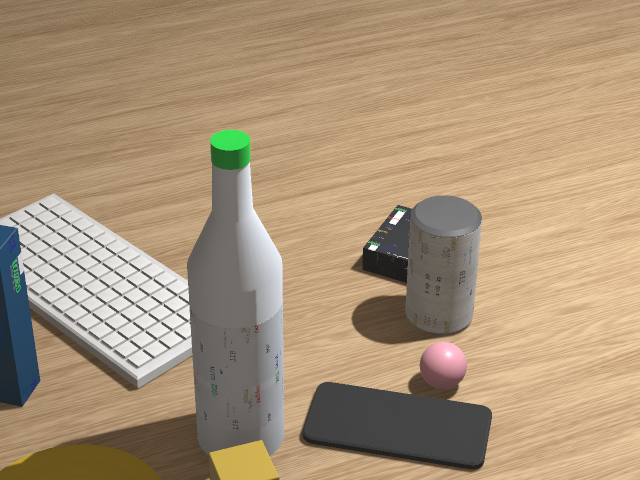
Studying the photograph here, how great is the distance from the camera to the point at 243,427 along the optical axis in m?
1.146

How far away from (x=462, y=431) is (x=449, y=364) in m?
0.064

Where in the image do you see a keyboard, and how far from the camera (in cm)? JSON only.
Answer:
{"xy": [103, 290], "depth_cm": 134.3}

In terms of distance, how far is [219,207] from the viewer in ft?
3.434

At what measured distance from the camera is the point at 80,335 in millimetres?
1288

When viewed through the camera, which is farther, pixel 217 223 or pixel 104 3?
pixel 104 3

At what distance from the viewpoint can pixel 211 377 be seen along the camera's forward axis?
44.12 inches

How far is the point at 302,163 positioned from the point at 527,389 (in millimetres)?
437

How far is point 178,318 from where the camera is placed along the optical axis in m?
1.305

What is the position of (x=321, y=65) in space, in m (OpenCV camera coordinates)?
(0.002, -0.223, 1.753)

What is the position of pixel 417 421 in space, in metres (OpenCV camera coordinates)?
(0.086, 0.160, 1.204)

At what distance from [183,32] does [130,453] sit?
79.3 centimetres

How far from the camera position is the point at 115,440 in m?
1.193

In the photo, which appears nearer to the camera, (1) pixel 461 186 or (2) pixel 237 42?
(1) pixel 461 186

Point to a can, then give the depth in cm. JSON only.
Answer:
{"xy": [442, 264], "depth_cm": 126.1}

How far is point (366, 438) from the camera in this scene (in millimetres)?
1186

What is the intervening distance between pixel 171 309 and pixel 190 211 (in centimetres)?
19.1

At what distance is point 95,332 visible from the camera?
1.287 m

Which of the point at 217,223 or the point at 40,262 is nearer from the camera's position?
the point at 217,223
